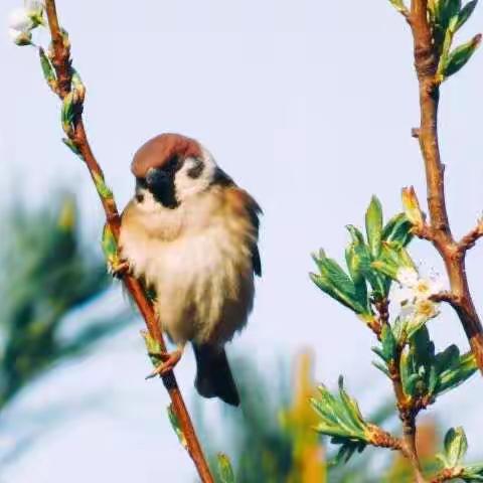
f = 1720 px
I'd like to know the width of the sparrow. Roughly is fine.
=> Approx. 5 cm.
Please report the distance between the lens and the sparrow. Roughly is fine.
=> Approx. 68 cm.
